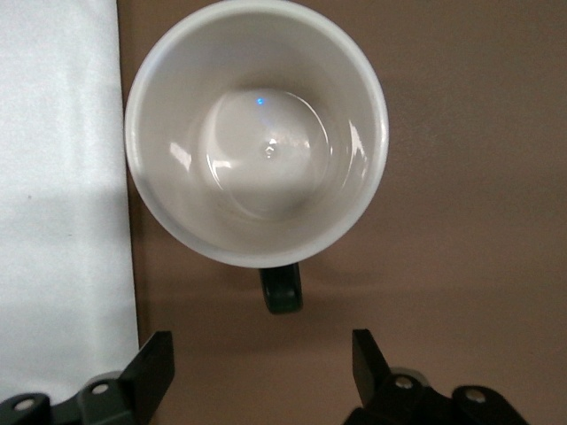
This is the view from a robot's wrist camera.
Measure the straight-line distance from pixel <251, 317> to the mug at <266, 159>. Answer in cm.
Approximately 10.1 centimeters.
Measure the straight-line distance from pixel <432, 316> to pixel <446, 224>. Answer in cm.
Approximately 6.0 centimeters.
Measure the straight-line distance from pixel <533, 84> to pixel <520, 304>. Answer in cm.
Approximately 13.5 centimeters.
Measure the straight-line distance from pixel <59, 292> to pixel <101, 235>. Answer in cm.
Approximately 4.8 centimeters.
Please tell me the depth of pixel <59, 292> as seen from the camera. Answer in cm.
Approximately 21.8 centimeters.
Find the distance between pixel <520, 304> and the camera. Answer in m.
0.217 meters from the camera.
